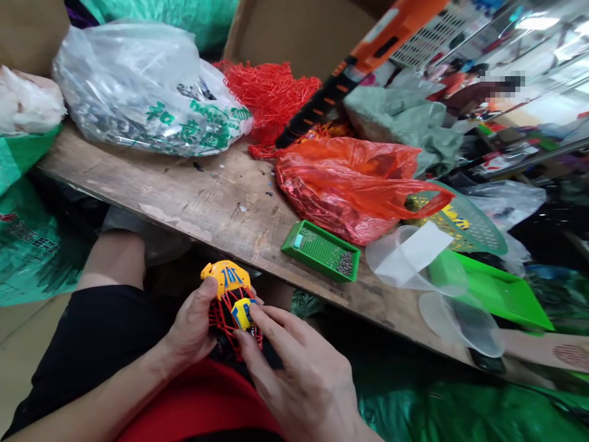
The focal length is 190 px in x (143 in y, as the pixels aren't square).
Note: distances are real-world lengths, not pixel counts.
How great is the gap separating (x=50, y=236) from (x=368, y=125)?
0.86 meters

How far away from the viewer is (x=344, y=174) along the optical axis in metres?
0.40

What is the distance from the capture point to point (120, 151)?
0.854 feet

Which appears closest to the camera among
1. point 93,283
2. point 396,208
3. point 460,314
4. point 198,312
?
point 198,312

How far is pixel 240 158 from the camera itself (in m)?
0.42

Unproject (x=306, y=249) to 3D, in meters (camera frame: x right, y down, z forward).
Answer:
(0.016, 0.069, 0.373)

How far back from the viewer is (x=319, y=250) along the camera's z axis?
391 mm

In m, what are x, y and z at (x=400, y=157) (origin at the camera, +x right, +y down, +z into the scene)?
(0.189, -0.161, 0.460)

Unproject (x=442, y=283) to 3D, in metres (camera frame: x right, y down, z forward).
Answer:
(0.311, 0.187, 0.566)

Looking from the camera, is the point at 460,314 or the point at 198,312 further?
the point at 460,314

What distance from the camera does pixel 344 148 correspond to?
43.6 centimetres

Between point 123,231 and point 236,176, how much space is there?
0.32 m

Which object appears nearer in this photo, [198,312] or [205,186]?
[198,312]

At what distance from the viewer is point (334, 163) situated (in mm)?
433

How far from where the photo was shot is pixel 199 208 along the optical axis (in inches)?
11.61

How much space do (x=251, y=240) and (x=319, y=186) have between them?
0.686ft

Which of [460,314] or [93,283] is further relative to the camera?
[460,314]

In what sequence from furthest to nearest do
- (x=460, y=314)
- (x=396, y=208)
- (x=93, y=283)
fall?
(x=460, y=314) > (x=396, y=208) > (x=93, y=283)

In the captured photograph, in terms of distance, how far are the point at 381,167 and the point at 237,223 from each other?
446 mm

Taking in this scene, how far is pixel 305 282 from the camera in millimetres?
347

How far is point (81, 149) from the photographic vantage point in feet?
0.72

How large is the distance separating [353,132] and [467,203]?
0.44 m

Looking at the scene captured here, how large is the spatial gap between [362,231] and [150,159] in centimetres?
44.1
